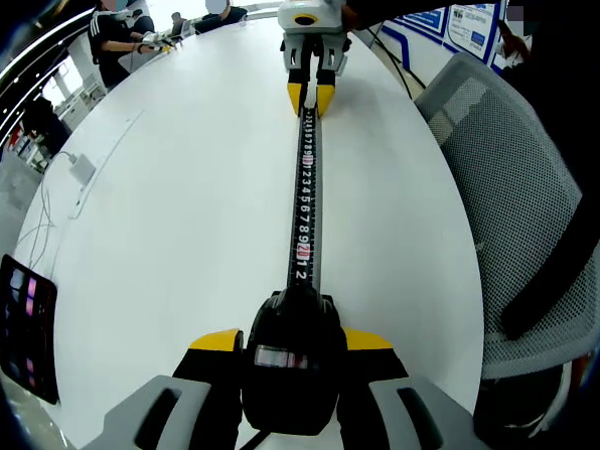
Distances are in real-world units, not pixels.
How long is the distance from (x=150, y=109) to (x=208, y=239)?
42.3cm

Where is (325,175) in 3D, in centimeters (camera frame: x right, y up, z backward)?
(2.8, 5.4, -22.8)

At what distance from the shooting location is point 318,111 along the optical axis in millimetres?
265

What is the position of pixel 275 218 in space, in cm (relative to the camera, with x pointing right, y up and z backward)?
(-2.4, 0.6, -20.2)

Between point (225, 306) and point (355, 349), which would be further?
point (225, 306)

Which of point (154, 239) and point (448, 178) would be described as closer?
point (154, 239)

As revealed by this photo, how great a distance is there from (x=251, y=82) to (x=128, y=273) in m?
0.40

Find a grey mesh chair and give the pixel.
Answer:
[504,190]

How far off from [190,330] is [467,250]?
0.30 meters

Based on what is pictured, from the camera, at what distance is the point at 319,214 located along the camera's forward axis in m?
0.20

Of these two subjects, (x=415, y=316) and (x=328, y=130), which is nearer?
(x=415, y=316)

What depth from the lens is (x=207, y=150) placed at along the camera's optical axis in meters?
0.25

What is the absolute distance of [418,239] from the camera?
19.4 cm

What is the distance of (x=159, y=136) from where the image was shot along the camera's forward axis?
0.29 m

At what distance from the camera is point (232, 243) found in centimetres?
19.1

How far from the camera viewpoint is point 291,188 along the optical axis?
0.22 m

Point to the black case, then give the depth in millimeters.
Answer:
(288, 376), 74 millimeters

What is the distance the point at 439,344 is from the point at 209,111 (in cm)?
45.1

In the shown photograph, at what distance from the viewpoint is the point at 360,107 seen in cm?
29.5
